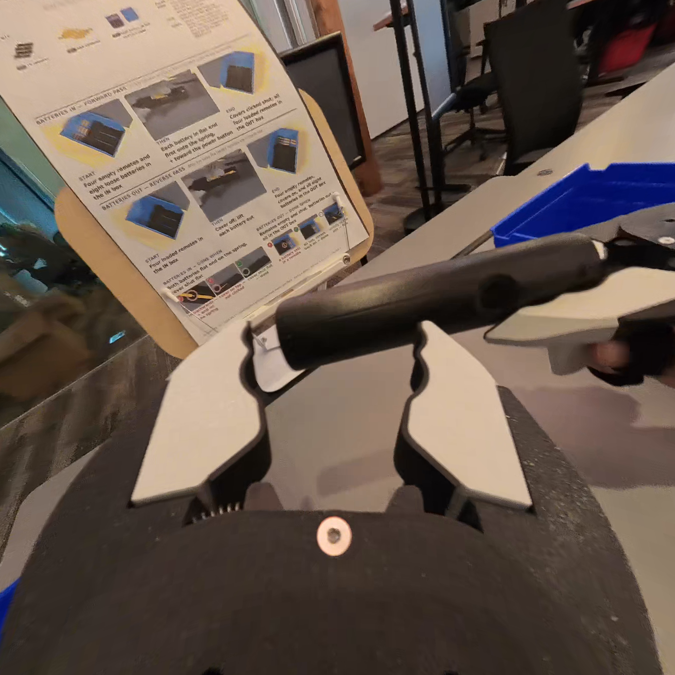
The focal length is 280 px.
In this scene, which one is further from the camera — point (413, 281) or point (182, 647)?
point (413, 281)

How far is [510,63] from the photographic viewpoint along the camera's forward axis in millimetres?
986

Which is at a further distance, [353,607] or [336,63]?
[336,63]

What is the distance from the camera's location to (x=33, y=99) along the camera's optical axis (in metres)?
0.290

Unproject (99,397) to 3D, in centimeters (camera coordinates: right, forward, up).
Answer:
(-175.9, 209.2, -44.3)

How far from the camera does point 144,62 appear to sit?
318 mm

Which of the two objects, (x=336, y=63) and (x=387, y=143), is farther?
(x=387, y=143)

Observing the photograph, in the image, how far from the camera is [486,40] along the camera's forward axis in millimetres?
948

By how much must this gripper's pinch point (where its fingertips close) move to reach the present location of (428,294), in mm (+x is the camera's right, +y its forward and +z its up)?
(49, 6, 15)

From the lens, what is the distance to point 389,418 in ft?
1.200

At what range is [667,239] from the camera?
15.6cm

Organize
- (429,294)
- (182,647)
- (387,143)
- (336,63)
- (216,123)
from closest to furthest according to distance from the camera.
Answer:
(182,647) < (429,294) < (216,123) < (336,63) < (387,143)

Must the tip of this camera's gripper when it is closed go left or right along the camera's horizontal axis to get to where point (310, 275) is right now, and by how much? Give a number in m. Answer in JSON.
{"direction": "left", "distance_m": 0.037}

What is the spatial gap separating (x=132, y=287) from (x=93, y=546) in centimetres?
35.8

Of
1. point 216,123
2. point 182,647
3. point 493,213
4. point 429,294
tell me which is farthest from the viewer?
point 493,213

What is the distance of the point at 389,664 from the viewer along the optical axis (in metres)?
0.037

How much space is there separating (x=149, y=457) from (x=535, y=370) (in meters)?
0.399

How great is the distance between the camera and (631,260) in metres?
0.173

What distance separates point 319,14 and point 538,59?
202.9 centimetres

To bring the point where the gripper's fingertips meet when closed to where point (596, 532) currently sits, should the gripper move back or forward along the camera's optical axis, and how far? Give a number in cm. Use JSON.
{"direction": "back", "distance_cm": 9.0}

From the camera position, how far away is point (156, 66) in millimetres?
320

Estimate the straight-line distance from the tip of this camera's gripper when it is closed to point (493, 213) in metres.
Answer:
0.655

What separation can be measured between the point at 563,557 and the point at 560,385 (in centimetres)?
34.5

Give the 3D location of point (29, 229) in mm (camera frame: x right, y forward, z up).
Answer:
(-4847, 4450, 1699)

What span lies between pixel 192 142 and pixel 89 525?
15.79 inches

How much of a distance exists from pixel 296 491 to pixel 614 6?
4940 mm

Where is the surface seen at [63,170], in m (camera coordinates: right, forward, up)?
(-0.285, 0.295, 0.174)
